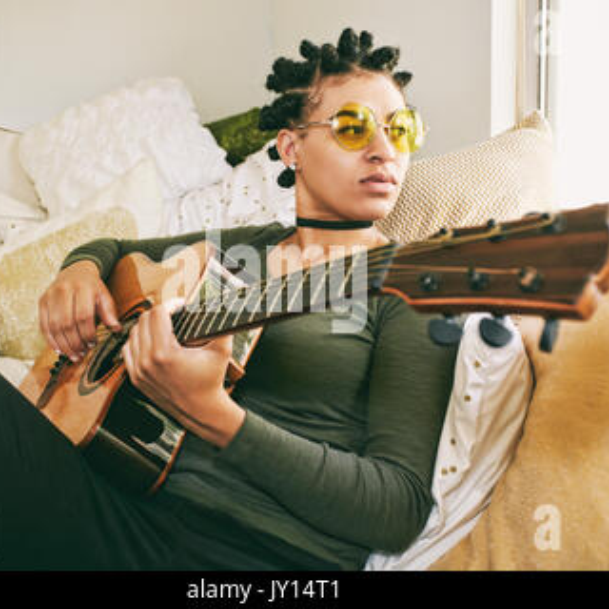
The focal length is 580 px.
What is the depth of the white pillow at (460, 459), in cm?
76.6
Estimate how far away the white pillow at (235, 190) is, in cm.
166.7
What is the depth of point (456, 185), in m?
1.20
